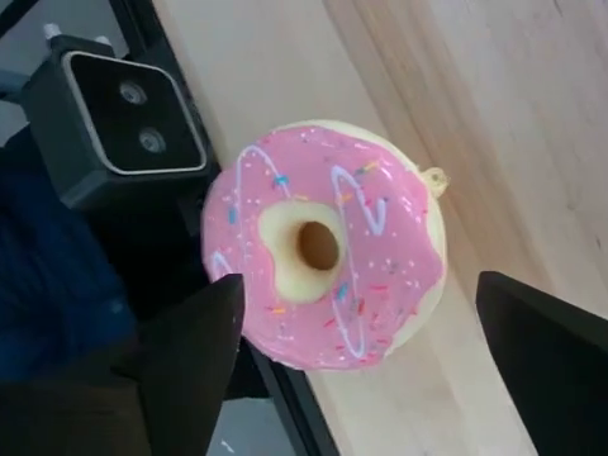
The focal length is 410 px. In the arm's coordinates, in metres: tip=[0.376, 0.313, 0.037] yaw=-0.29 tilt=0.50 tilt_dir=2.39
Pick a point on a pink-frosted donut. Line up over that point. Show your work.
Pink-frosted donut: pixel (324, 241)
Going straight down, the gripper lands at: (382, 287)
Error right in the image ~ -0.025 m
Error up in the image ~ 0.009 m
Image right, in the arm's axes = (cos(yaw), sin(yaw)) = (cos(-0.29), sin(-0.29)) = (0.958, -0.286)
Image up, in the arm's axes = (-sin(yaw), cos(yaw)) = (0.286, 0.958)
Move = error right * image right + error up * image up = -0.025 * (0.958, -0.286) + 0.009 * (0.286, 0.958) = (-0.021, 0.016) m
New position = tip + move = (0.376, 0.313) + (-0.021, 0.016) = (0.355, 0.329) m
Distance to move = sqrt((-0.021)**2 + 0.016**2) = 0.026 m
Lined up before the move (within 0.02 m)? 0.026 >= 0.02, so no
